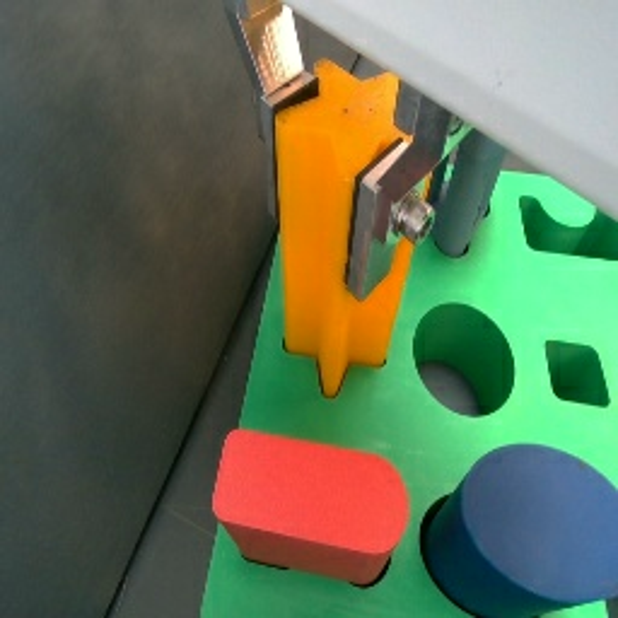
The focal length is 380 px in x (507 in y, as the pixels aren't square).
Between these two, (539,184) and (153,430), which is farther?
(539,184)

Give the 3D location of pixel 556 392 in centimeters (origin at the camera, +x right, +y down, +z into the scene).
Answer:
(15.6, 3.7, 22.9)

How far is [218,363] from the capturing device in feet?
0.864

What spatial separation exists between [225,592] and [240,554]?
0.039ft

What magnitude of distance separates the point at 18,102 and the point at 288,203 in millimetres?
162

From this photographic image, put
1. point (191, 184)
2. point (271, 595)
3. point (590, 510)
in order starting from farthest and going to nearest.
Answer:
point (191, 184) > point (271, 595) > point (590, 510)

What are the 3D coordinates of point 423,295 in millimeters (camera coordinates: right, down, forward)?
(71, -7, 221)

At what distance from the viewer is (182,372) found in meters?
0.240

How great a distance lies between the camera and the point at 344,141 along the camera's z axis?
0.124 metres

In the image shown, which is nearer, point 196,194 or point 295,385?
point 295,385

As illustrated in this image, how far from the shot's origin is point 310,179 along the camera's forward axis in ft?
0.441

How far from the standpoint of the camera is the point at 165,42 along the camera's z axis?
0.852ft

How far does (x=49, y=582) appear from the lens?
0.591 ft

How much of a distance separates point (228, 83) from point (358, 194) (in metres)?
0.212

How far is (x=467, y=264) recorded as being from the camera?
0.756 feet

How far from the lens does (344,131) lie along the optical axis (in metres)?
0.125

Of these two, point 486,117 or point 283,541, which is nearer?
point 486,117

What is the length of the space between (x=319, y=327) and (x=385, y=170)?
79 mm

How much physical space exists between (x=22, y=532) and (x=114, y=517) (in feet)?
0.134

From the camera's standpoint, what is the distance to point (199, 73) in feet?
0.906

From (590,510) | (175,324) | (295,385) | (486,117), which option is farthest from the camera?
(175,324)

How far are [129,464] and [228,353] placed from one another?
0.273 feet

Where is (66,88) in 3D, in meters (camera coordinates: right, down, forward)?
(-0.134, -0.095, 0.213)
